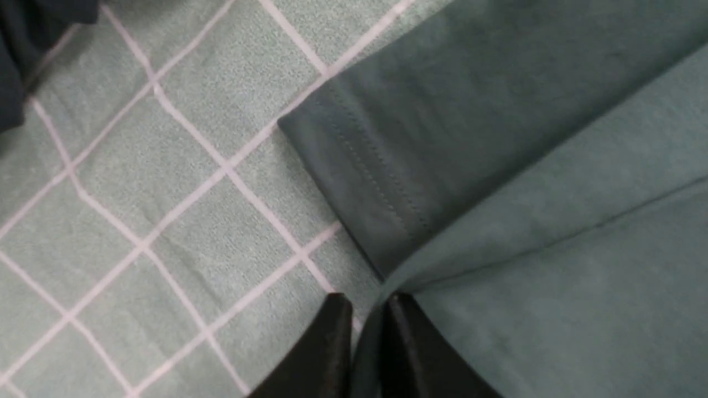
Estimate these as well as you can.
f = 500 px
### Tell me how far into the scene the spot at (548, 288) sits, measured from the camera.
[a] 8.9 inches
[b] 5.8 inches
[b] 5.8 inches

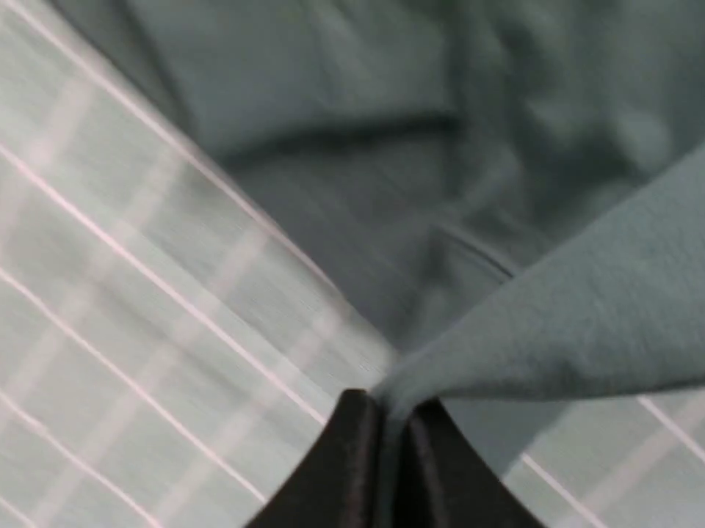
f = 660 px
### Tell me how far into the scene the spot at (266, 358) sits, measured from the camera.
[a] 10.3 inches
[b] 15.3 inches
[a] 10.3 inches

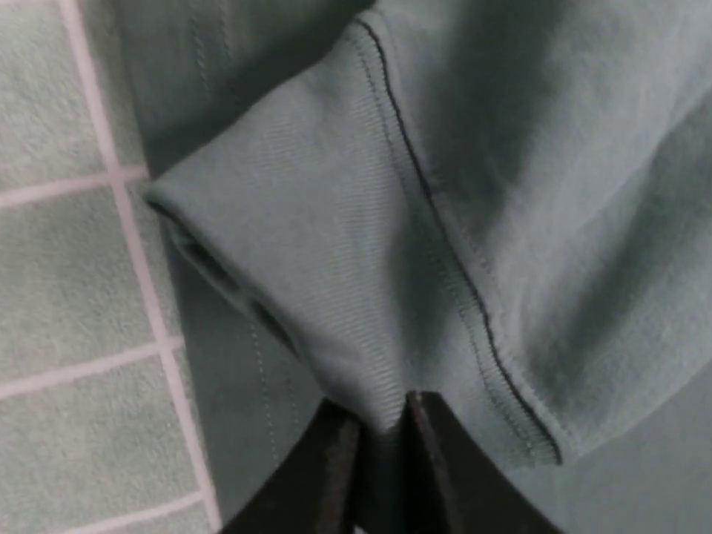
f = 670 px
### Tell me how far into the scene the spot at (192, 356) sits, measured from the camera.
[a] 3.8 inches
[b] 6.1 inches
[b] 6.1 inches

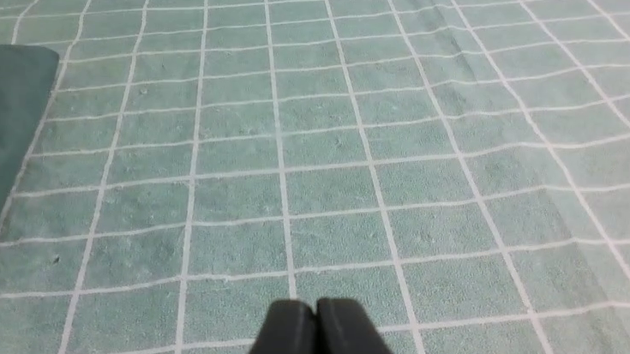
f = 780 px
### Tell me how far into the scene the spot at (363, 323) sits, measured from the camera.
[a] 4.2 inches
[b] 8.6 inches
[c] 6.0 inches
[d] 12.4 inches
[a] 4.2 inches

